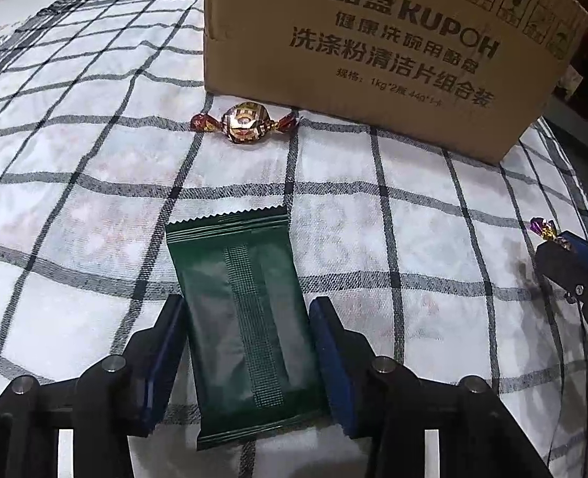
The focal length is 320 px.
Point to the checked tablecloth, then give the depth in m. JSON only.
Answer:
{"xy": [43, 233], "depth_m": 0.124}

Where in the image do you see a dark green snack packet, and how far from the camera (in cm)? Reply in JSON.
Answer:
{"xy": [247, 317], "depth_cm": 11.4}

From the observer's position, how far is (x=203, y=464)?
0.10 m

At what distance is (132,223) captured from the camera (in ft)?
0.45

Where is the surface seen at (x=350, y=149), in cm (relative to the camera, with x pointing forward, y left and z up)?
(19.2, -3.6, 5.5)

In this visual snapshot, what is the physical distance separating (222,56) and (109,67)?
0.11 m

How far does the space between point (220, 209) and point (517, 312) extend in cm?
18.0

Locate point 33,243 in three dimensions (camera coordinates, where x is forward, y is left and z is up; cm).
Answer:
(12.0, 12.7, -0.4)

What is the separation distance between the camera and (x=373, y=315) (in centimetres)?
14.0

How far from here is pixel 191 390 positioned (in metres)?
0.11

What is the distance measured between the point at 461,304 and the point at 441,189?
3.03 inches

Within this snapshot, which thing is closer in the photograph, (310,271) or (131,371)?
(131,371)

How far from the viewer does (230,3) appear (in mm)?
136

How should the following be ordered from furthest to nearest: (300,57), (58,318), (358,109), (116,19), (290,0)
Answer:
(116,19)
(358,109)
(300,57)
(290,0)
(58,318)

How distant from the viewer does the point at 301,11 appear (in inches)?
5.49

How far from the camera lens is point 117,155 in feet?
0.52

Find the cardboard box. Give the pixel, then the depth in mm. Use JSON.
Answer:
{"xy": [383, 39], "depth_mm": 149}

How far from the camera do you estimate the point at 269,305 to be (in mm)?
118

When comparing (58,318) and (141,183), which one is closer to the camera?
(58,318)

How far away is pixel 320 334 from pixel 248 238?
0.05 metres
